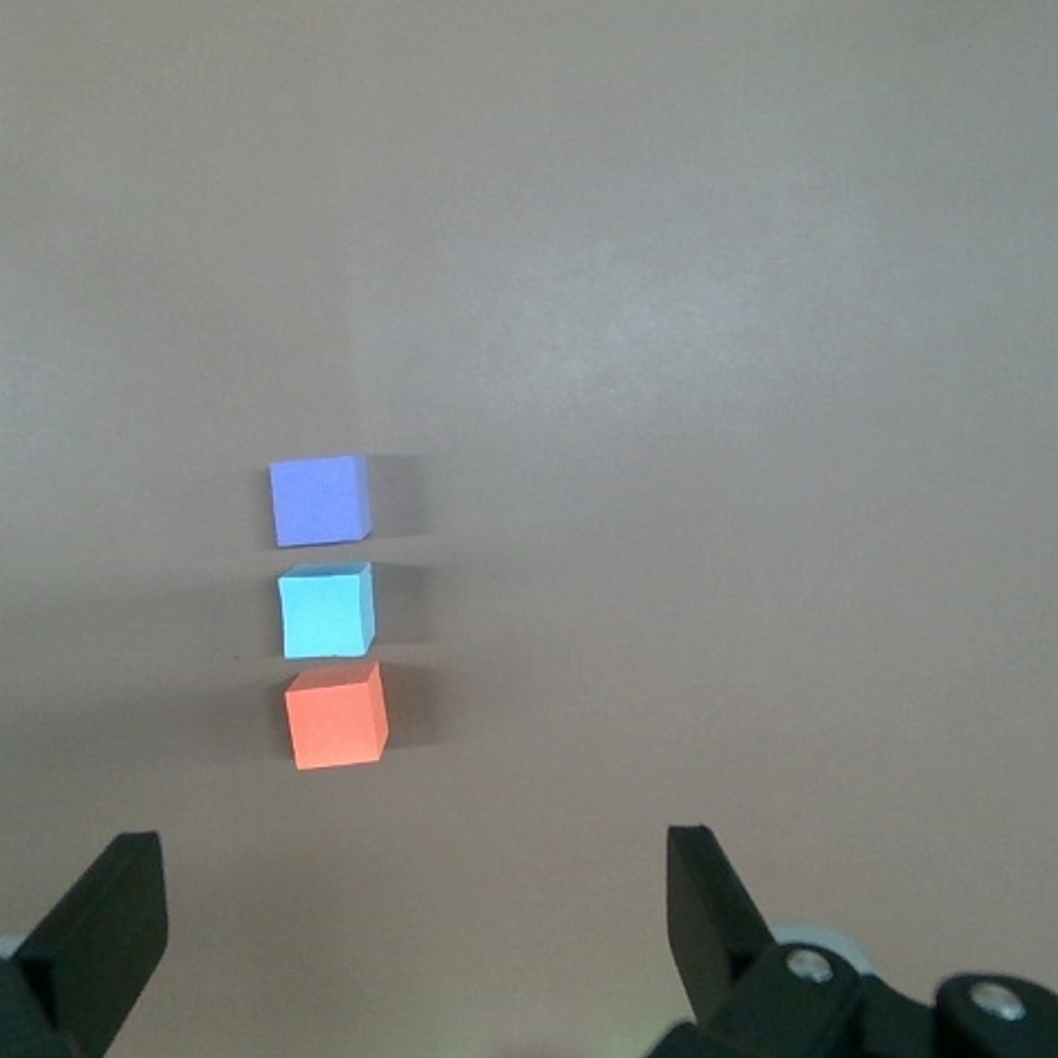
To fit around the blue block @ (318, 494), the fingers should spread 6.7 centimetres.
The orange block @ (338, 715) lies at a distance from the blue block @ (318, 494) of about 16.3 centimetres.
The orange block @ (338, 715) has a depth from the camera of 62.6 centimetres.
From where the picture was taken, the blue block @ (318, 494) is about 59.9 centimetres away.
